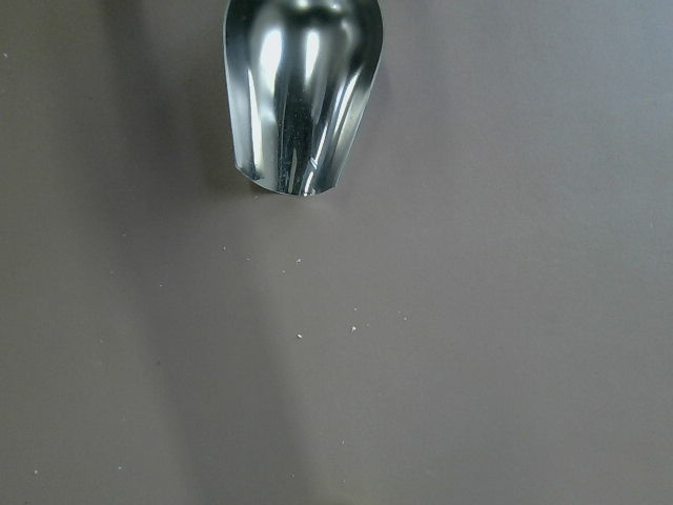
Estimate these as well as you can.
Give the depth of the metal scoop located at 299,95 relative to the camera. [inches] Return JSON. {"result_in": 12.3}
does the spot at 613,485 exceed 20 inches in distance from the camera
Return JSON. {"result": false}
From the metal scoop located at 299,95, how far is the spot at 533,47? [inches] Return JSON. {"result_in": 6.4}
